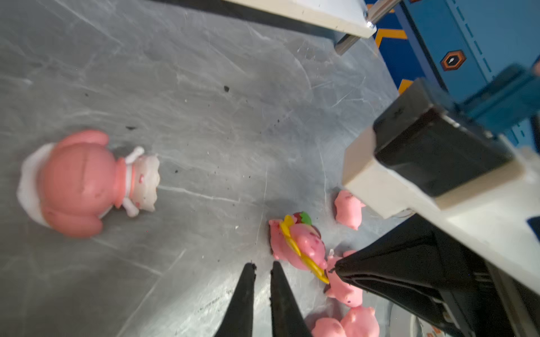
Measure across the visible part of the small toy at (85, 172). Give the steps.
Physical span ≈ 4.9 cm
Edge pixels: (71, 135), (102, 216)
Span in the image = √((102 − 71)² + (216 − 135)²) = 87 px
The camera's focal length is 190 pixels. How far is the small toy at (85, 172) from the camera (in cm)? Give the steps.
Distance = focal length × physical span ÷ span in the image = 190 × 4.9 ÷ 87 = 10.7 cm
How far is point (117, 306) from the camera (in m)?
0.121
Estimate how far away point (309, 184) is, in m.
0.240
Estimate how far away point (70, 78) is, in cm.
13.9
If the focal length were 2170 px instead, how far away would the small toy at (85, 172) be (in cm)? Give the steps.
Distance = focal length × physical span ÷ span in the image = 2170 × 4.9 ÷ 87 = 122.2 cm
